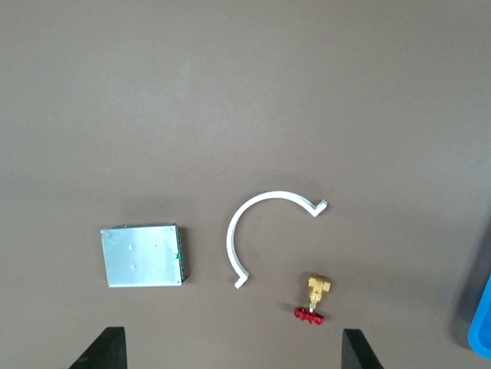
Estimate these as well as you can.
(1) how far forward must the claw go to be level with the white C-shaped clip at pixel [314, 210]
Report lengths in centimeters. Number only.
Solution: 40.8
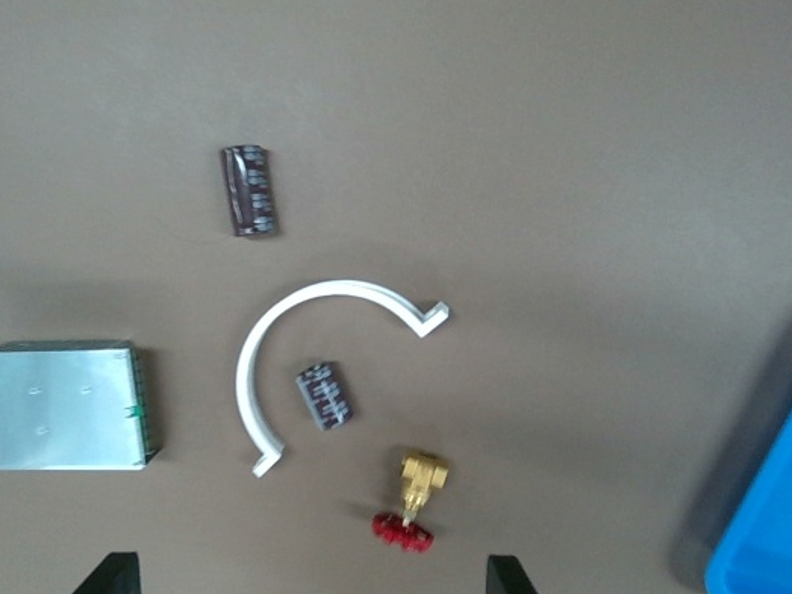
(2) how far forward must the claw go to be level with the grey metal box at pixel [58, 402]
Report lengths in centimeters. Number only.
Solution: 29.0
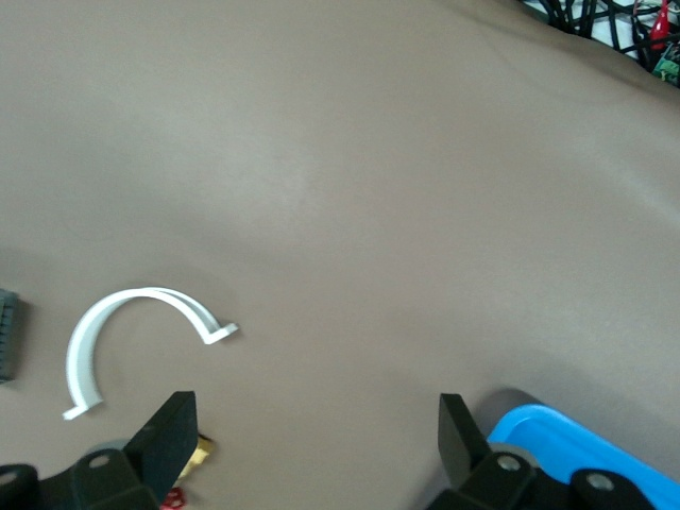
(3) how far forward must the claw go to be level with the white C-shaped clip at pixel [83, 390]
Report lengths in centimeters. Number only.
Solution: 25.2
